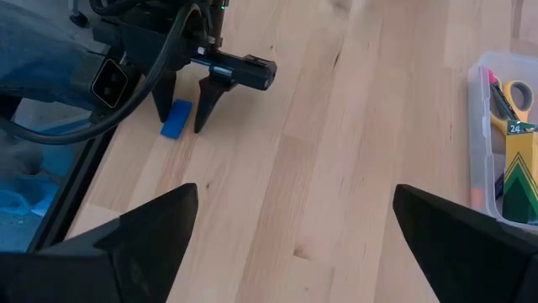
Suppose a camera move to centre the green-yellow crayon box located at x=520, y=169 is too small. Which side of centre will the green-yellow crayon box located at x=520, y=169 still be on, left or right?
right
Is the eraser located at x=175, y=119 closer to the left or right edge of the photo?
left
